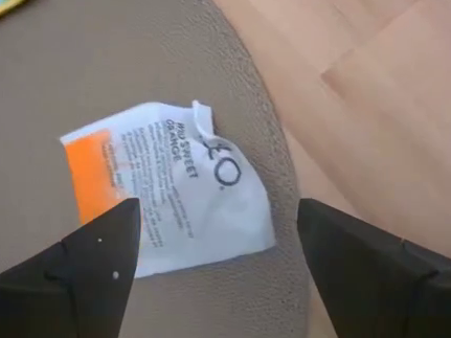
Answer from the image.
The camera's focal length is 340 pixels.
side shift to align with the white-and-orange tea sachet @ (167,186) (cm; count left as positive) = 1.9
